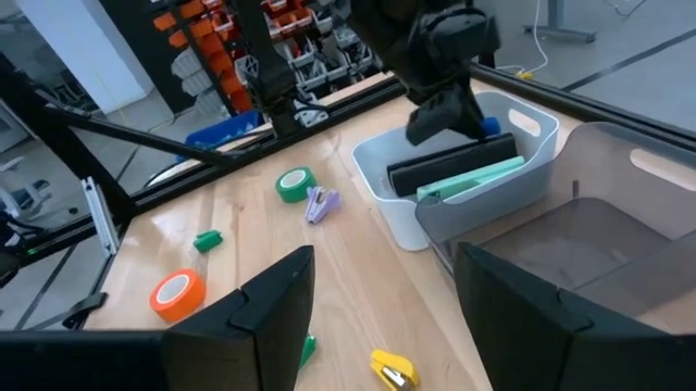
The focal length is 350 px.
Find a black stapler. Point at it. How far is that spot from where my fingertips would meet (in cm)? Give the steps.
Where the fingertips would meet: at (384, 257), depth ~ 10.9 cm
Black stapler: at (451, 164), depth ~ 40.3 cm
Forward = object depth - fingertip depth = 40.3 - 10.9 = 29.4 cm
Right of the fingertips ~ 10.6 cm
Down from the fingertips ~ -5.6 cm
Straight-line distance = sqrt(forward**2 + right**2 + down**2) = sqrt(29.4**2 + 10.6**2 + (-5.6)**2) = 31.8 cm
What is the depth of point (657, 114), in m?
1.718
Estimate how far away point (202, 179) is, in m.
0.696
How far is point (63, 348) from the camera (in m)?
0.035
